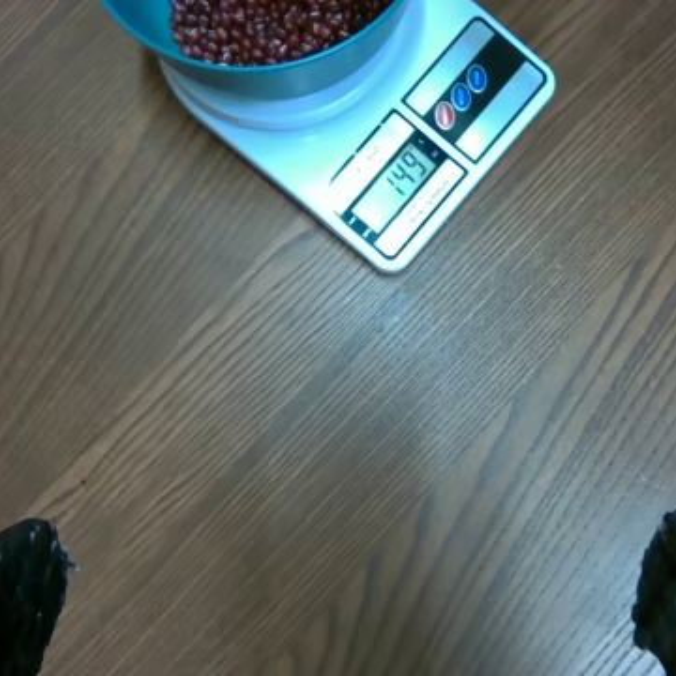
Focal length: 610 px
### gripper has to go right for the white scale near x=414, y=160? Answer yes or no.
yes

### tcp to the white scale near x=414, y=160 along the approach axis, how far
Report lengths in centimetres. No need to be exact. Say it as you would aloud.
twenty-eight centimetres

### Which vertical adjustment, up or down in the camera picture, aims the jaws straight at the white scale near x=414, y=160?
up

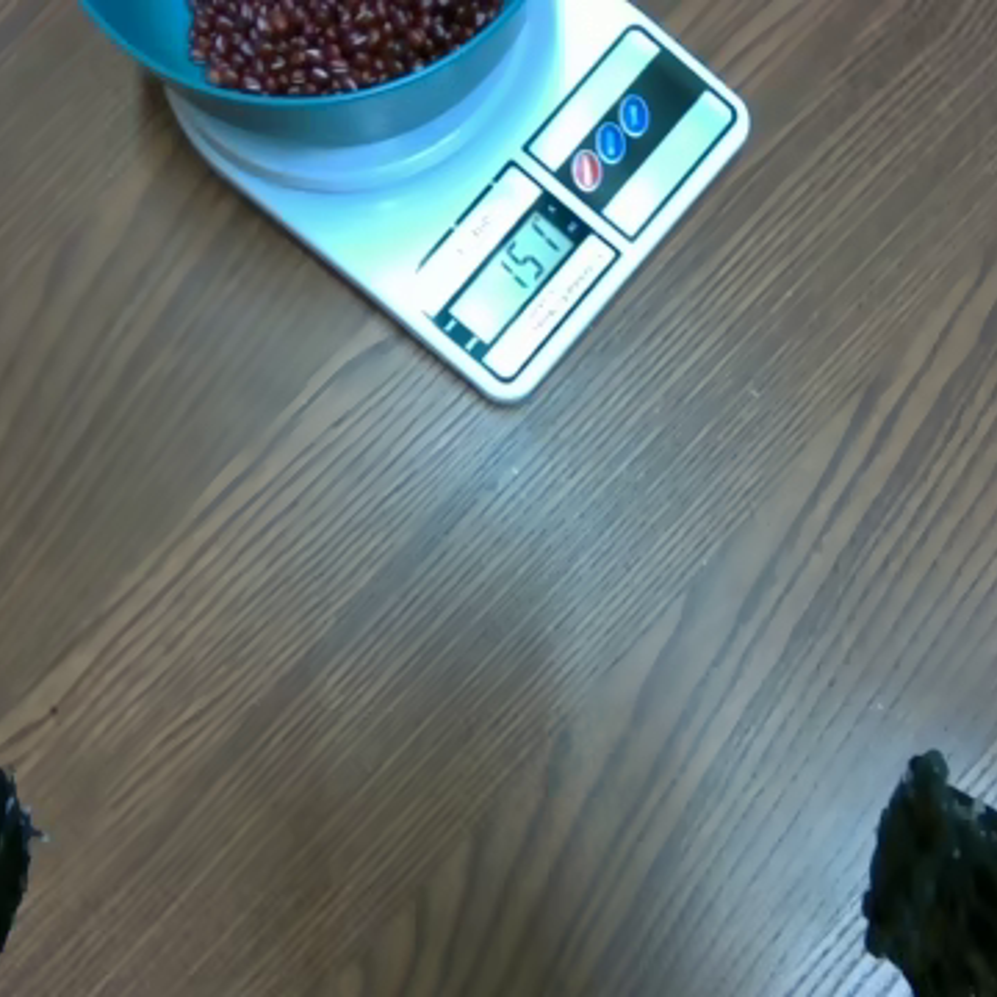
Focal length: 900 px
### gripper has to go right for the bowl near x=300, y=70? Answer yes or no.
no

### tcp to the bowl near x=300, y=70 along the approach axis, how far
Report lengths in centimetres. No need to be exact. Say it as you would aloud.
twenty-eight centimetres

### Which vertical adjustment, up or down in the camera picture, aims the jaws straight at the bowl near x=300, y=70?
up

